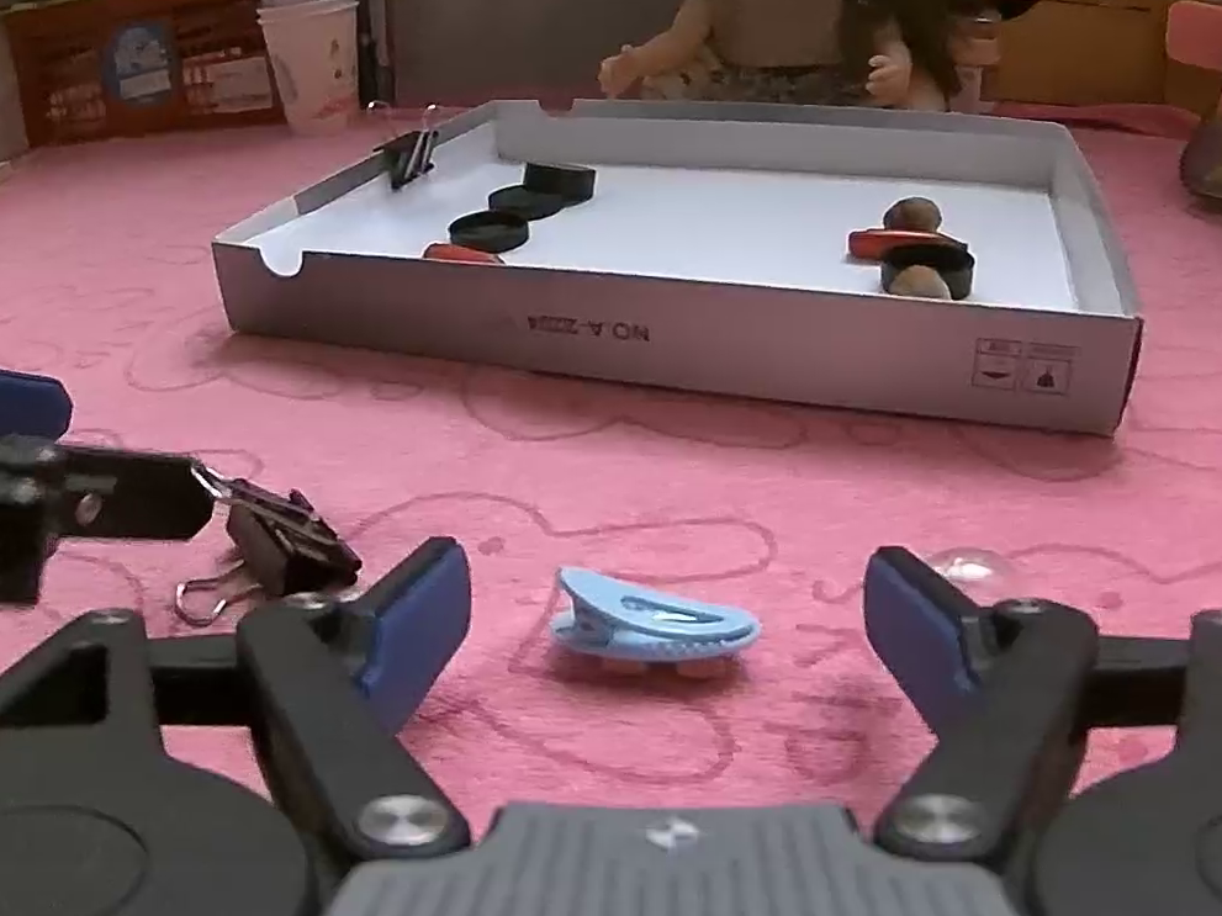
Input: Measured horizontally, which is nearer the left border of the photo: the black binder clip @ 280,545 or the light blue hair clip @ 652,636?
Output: The black binder clip
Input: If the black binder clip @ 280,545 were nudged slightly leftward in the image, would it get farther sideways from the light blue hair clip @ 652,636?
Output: Yes
